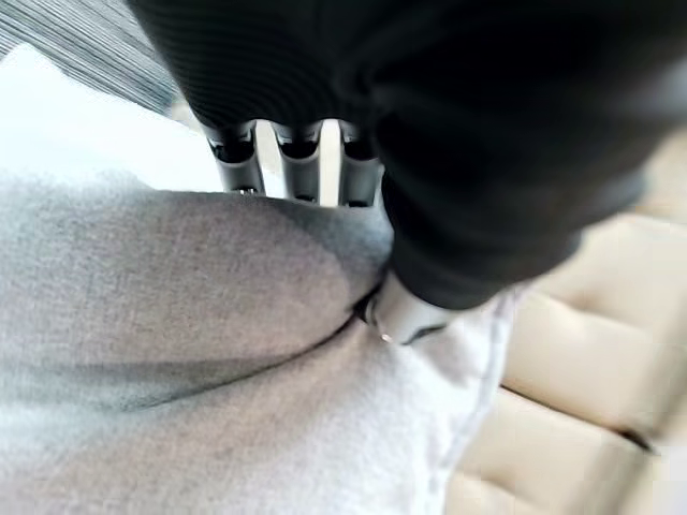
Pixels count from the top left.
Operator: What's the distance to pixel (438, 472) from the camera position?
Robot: Around 11.5 cm.
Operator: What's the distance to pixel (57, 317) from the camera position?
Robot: Around 8.2 cm.
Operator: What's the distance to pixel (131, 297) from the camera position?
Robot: Around 8.6 cm.
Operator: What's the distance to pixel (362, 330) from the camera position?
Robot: Around 11.2 cm.
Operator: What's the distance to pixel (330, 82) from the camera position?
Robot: Around 6.8 cm.
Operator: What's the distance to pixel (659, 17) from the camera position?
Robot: Around 3.6 cm.
